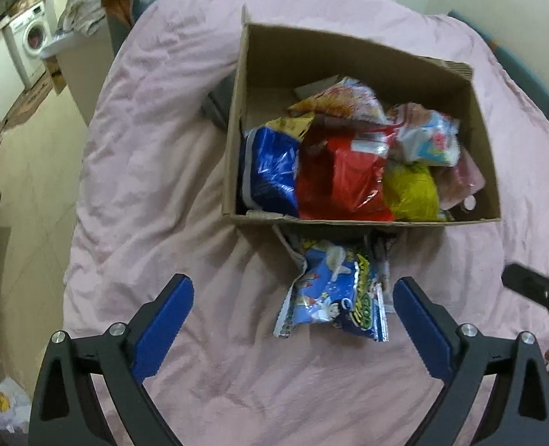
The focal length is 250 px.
Pick the nearer of point <131, 283> and point <133, 148>. -> point <131, 283>
Tell me how far it is between point <133, 148> and point <190, 70>. (in centimetres) Roughly is fine. -> 16 centimetres
Looking at this photo, what's the depth of point <447, 155>, in centimetres? Roughly is fine. -> 18 centimetres
Tell me the distance between point <341, 214> and point <342, 258>. (in centimetres) Roughly is fine. -> 4 centimetres
